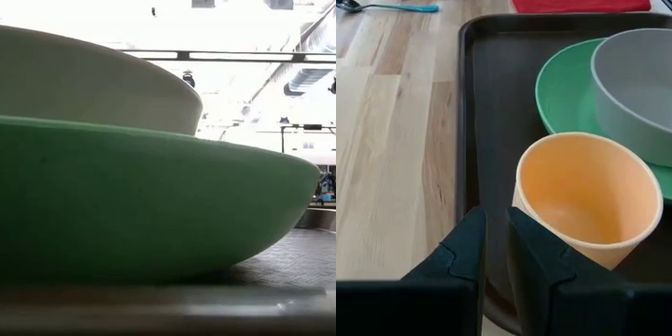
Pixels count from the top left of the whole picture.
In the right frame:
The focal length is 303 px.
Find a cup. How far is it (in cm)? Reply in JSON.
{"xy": [588, 201], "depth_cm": 24.7}
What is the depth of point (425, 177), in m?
0.304
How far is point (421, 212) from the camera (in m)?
0.279
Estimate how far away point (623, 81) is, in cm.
35.2
